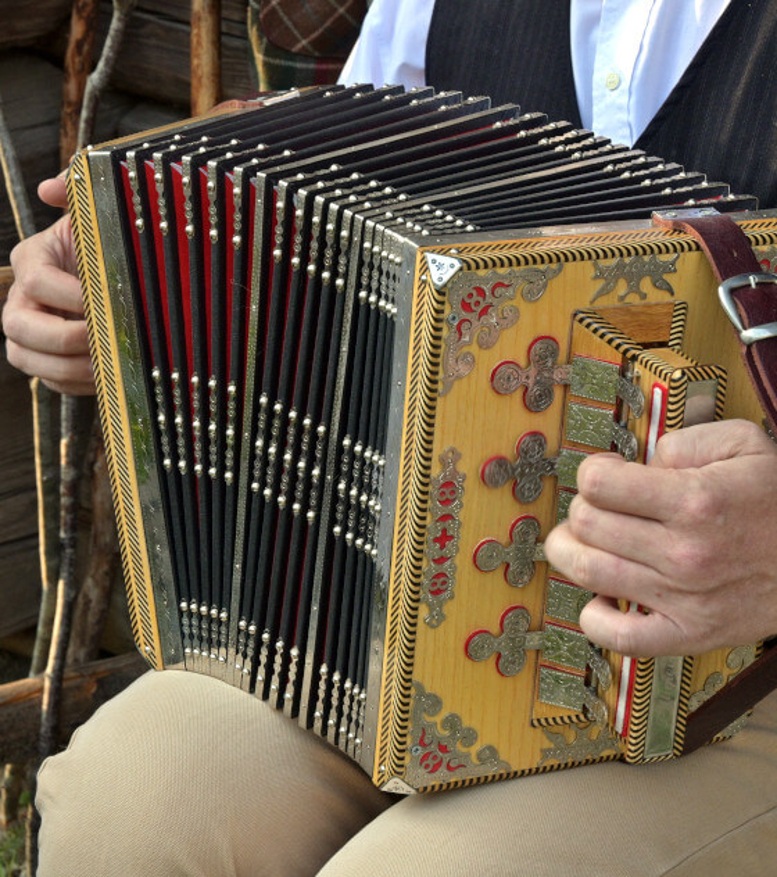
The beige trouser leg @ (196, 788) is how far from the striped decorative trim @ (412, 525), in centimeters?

19.6 cm

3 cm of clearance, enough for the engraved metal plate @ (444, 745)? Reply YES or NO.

NO

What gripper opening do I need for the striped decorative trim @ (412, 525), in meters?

0.014 m

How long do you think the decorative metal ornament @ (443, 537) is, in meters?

0.085 m

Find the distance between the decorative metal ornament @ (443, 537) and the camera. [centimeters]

94.3 cm

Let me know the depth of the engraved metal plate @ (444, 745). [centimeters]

97.5 cm

